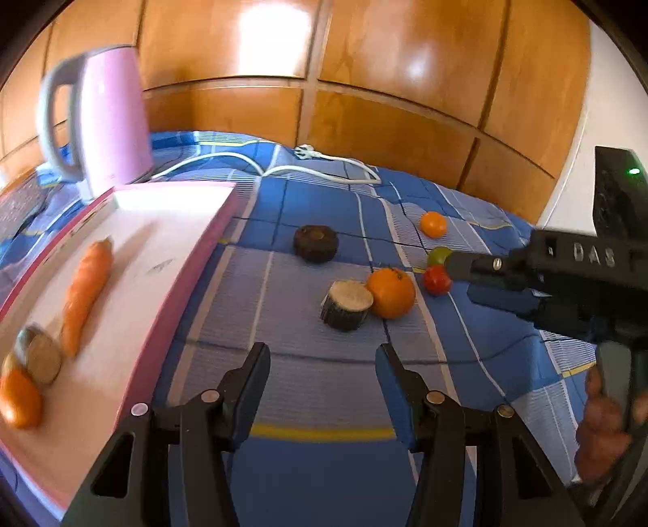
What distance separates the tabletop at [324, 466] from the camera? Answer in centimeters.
approx. 9.9 cm
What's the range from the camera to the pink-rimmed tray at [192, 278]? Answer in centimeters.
approx. 15.7 cm
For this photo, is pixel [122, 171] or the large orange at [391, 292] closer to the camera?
the large orange at [391, 292]
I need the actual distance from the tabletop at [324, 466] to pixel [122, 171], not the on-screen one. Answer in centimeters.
approx. 40.3 cm
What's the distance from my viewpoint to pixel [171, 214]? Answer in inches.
approx. 9.0 in
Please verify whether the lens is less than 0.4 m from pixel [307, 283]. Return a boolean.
true
